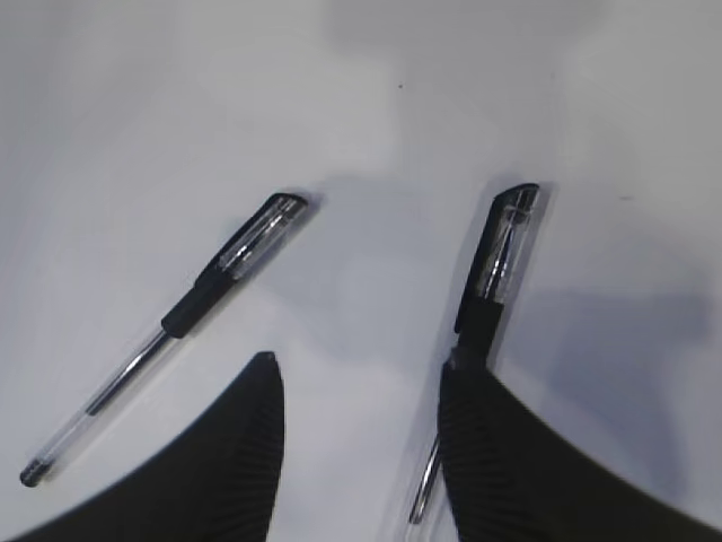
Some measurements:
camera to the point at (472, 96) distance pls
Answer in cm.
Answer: About 18.8 centimeters.
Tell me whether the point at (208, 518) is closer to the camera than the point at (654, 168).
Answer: yes
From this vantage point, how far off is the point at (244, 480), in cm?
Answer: Approximately 8.4 centimeters.
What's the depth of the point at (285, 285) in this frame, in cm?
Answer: That's 19.8 centimeters.
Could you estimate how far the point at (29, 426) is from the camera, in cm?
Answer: It's about 22.2 centimeters away.
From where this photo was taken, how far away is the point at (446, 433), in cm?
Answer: Depth: 11.1 centimeters.
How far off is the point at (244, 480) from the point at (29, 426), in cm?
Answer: Somewhere around 18.3 centimeters.
